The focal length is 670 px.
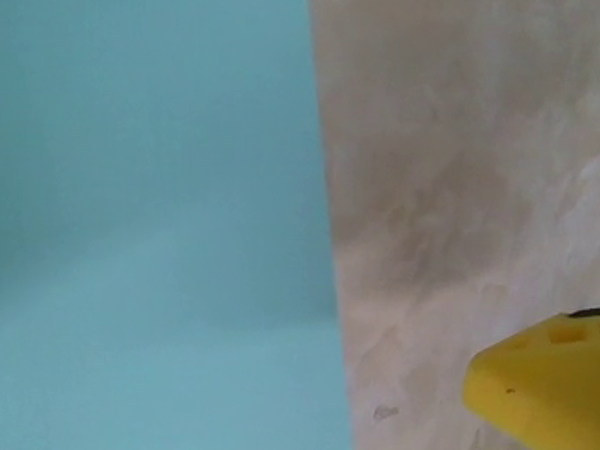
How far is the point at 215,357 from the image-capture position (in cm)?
16.7

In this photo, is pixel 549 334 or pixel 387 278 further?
pixel 387 278

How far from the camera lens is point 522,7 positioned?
0.779 feet

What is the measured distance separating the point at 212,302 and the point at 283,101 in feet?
0.17

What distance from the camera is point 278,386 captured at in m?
0.19

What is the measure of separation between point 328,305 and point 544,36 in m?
0.13

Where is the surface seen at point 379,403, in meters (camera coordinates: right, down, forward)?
(0.026, 0.059, 0.223)

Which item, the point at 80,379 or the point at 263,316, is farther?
the point at 263,316

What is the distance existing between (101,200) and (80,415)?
4.7 cm

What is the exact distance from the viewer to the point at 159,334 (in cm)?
15.3

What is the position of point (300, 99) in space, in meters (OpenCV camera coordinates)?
(0.000, -0.031, 0.171)

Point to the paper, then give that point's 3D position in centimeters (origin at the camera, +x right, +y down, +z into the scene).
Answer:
(58,155), at (-4.7, -1.3, 12.8)

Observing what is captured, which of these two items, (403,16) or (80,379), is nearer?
(80,379)

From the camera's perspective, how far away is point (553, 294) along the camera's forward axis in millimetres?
304

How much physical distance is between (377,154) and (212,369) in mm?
78

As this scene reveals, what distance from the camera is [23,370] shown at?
13.0 centimetres

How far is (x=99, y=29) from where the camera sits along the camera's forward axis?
0.13 m

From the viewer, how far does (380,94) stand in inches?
7.59
